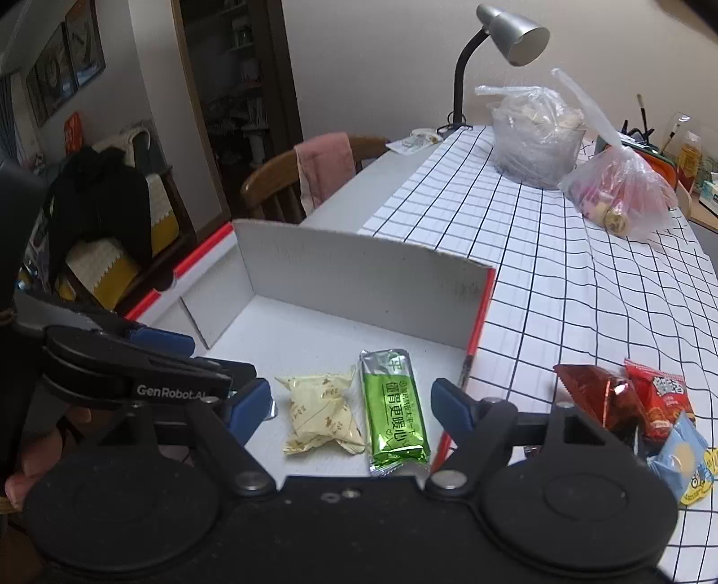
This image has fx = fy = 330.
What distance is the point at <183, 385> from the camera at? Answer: 5.0 in
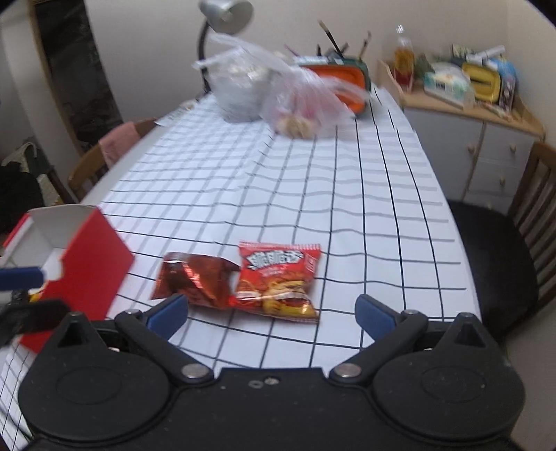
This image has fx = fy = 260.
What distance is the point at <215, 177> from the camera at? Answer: 18.8 in
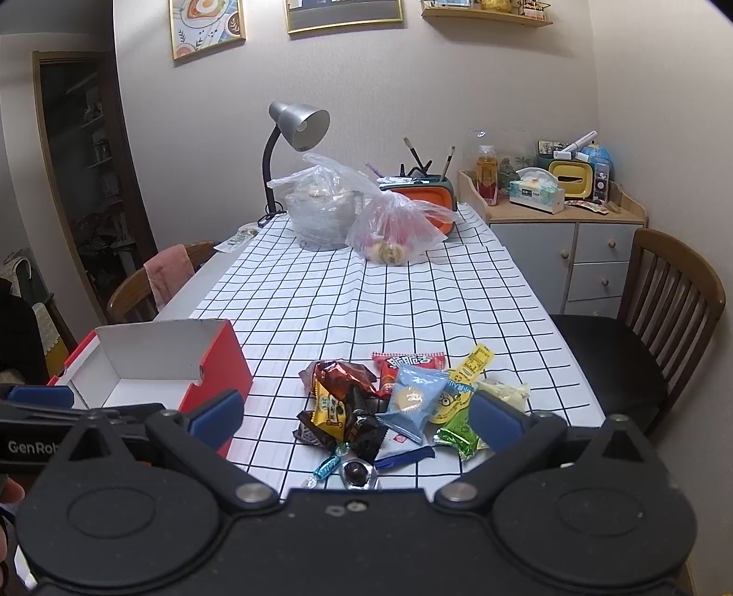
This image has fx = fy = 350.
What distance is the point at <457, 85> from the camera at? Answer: 39.1 in
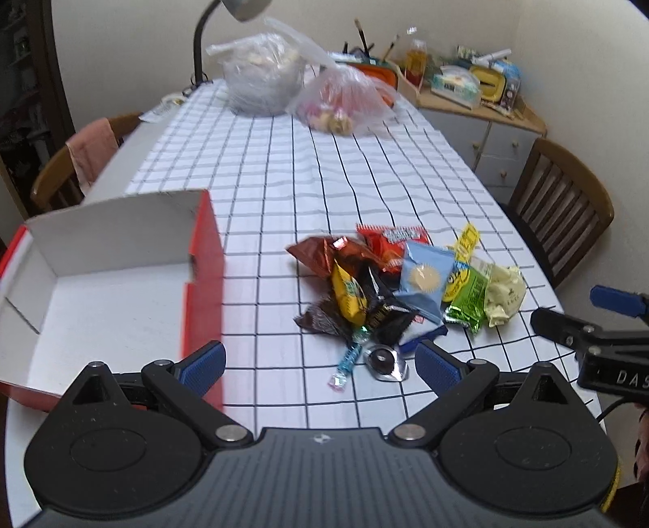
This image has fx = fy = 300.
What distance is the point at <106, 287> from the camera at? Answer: 12.8 in
